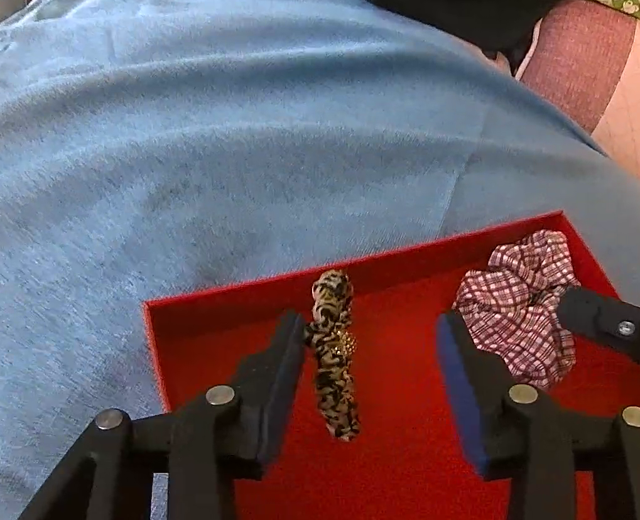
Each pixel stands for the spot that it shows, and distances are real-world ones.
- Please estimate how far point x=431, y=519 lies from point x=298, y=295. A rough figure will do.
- roughly 112 millimeters
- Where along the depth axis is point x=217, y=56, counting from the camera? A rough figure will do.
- Somewhere near 240 millimeters.
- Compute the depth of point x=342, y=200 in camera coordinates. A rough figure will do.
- 217 millimeters or so.
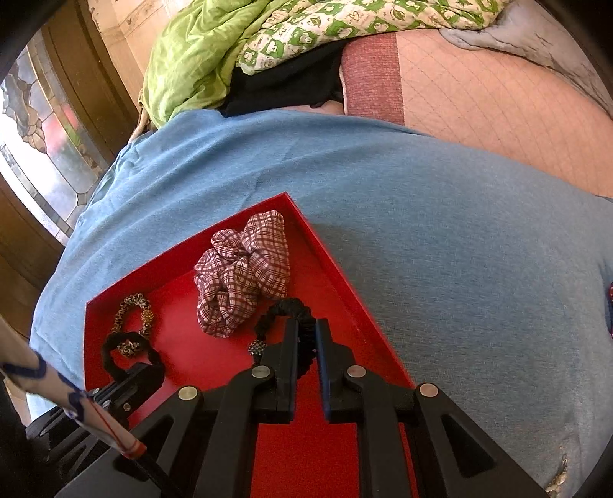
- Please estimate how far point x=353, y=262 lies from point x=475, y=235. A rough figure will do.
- roughly 120 millimeters
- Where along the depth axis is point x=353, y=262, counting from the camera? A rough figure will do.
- Somewhere near 182 millimeters.
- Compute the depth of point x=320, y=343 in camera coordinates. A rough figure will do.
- 98 millimeters or so.
